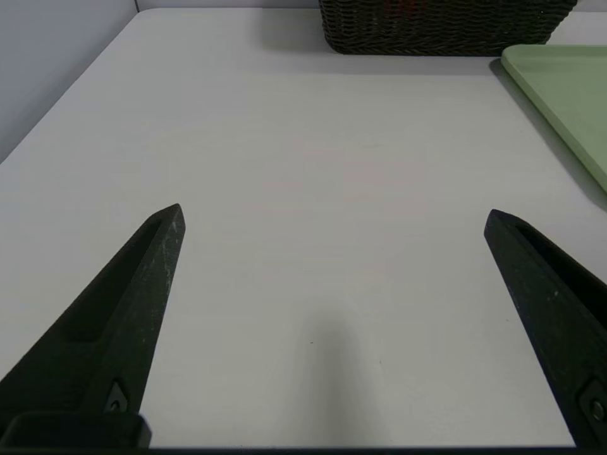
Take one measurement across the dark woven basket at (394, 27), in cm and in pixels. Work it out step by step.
Real span ≈ 23.6 cm
Opposite edges: (324, 27), (555, 27)
Apparent span = 555 - 324 = 231 px
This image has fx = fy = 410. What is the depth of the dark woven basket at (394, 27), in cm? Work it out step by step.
Distance from the camera = focal length × real span / apparent span = 410 × 23.6 / 231 = 41.9 cm
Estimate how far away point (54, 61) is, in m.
0.38
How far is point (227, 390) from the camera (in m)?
0.18
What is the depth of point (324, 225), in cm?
25.4
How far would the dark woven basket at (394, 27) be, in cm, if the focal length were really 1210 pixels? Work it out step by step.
Distance from the camera = focal length × real span / apparent span = 1210 × 23.6 / 231 = 123.6 cm
